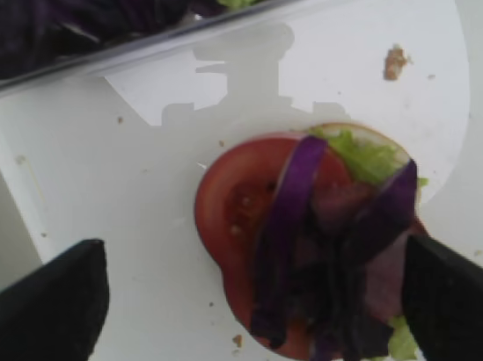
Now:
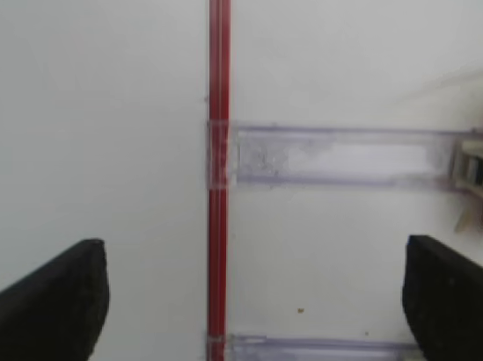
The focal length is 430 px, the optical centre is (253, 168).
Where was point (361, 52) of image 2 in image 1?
out of view
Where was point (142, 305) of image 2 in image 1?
out of view
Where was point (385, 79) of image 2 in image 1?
out of view
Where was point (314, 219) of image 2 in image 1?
out of view
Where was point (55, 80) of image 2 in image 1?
out of view
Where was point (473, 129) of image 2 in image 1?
out of view
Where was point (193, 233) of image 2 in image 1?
out of view
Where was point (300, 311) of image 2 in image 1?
out of view
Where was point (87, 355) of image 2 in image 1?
on the gripper
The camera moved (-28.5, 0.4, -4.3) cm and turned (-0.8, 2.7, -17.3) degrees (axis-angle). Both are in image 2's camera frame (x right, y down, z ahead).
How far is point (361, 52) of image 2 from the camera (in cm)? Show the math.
In image 1: out of view, so can't triangulate
Depth by eye ≈ 22.1 cm
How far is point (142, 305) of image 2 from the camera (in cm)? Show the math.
In image 1: out of view, so can't triangulate
Depth by eye ≈ 26.6 cm
